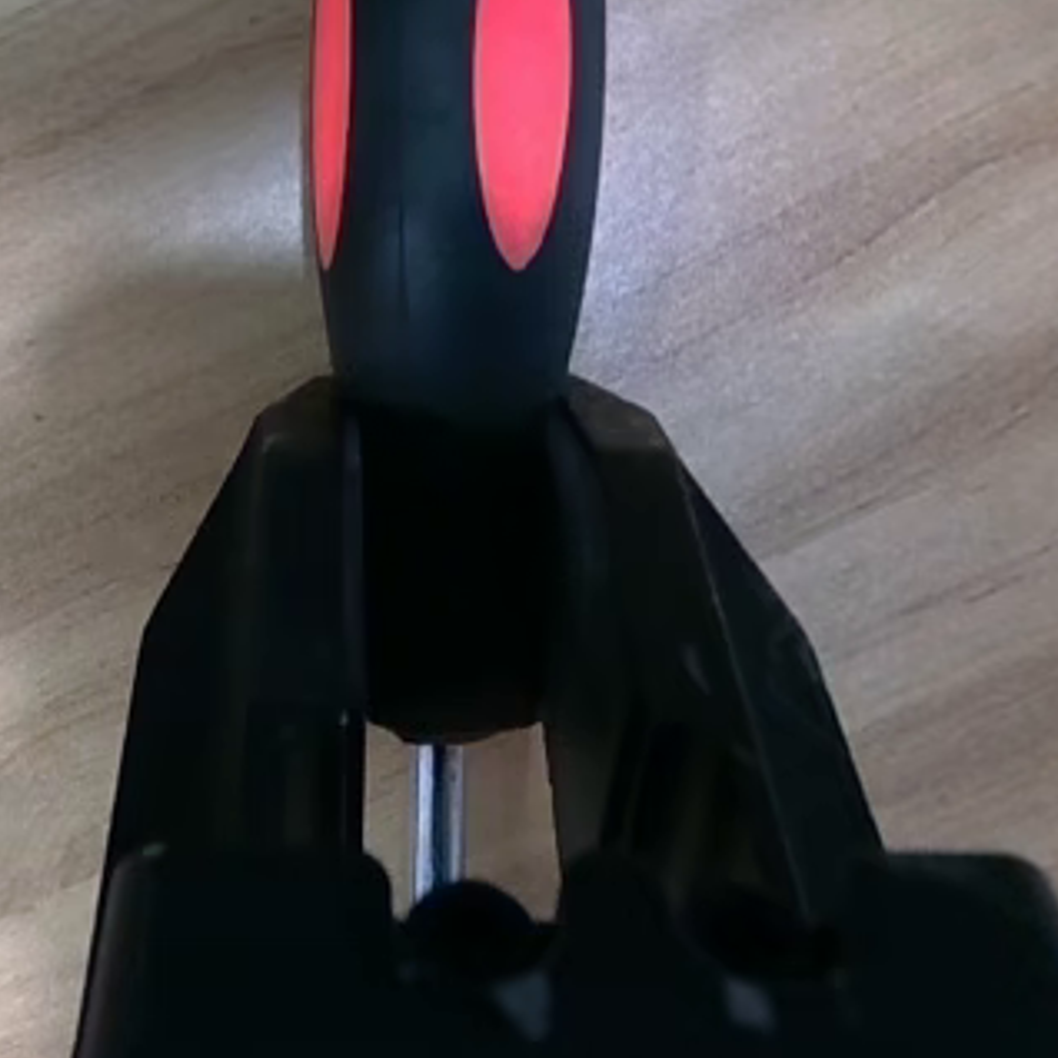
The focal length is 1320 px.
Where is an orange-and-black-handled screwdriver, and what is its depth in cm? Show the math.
Pixel: (464, 14)
Opposite edges: (315, 60), (601, 70)
Span in pixels = sqrt((601 - 315)^2 + (70 - 60)^2) = 286 px
Physical span: about 2.3 cm
Distance = focal length * physical span / span in pixels = 1320 * 2.3 / 286 = 10.6 cm
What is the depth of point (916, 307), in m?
0.12
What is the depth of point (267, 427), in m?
0.11
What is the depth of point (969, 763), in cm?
12.4
